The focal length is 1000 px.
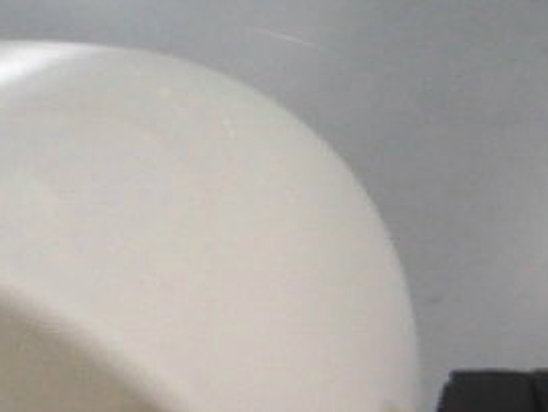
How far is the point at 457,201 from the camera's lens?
59.23 inches

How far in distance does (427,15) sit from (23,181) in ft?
5.938

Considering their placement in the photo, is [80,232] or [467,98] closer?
[80,232]

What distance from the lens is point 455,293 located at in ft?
4.553

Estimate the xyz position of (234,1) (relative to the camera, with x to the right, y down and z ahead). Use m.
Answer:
(-0.079, -0.411, 2.035)

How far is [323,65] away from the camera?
1818 millimetres

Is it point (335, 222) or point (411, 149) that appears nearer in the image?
point (335, 222)

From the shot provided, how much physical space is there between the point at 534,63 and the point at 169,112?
1.639 metres

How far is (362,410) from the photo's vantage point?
0.102 meters

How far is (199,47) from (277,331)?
1.883 m

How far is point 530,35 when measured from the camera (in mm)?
1734

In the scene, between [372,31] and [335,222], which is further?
[372,31]

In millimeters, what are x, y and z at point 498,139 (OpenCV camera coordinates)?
(356, -107, 1576)

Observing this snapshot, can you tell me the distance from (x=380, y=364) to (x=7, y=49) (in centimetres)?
6.1

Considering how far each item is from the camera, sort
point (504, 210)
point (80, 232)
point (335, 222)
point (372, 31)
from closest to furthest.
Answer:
point (80, 232), point (335, 222), point (504, 210), point (372, 31)

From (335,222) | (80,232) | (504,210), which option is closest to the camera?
(80,232)

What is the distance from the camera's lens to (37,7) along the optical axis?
219.6 cm

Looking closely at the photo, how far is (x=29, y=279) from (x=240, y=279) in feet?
0.071

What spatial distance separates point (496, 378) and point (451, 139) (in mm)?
1516

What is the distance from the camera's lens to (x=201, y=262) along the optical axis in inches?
3.94

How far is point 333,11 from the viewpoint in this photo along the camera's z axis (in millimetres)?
1930

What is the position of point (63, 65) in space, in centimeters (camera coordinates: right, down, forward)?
(-2.5, -1.7, 12.4)

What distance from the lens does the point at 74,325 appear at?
3.38 inches
